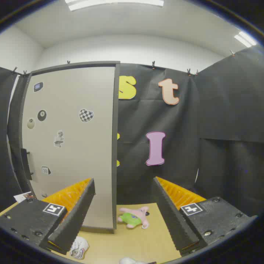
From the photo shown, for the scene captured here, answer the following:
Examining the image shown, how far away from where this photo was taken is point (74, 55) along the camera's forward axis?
0.997 m

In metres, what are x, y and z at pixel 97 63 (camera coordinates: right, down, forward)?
(-0.121, -0.295, 0.353)

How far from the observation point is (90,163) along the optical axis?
376 mm

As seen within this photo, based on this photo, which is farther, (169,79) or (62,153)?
(169,79)

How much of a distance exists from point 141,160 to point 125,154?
0.498 feet

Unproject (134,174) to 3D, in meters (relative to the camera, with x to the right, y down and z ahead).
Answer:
(0.032, 0.460, 1.038)

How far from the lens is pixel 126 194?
1043 mm

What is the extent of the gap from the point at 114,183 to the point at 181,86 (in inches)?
42.25

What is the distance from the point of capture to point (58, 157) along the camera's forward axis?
1.173 feet

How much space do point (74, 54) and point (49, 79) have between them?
3.712 feet

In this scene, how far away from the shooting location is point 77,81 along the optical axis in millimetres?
355

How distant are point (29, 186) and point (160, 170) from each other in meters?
1.052

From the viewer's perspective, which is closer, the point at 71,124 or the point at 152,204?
the point at 71,124

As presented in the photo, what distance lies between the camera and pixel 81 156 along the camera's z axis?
371mm

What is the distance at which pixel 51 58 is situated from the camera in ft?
3.201

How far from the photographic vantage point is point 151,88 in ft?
3.321
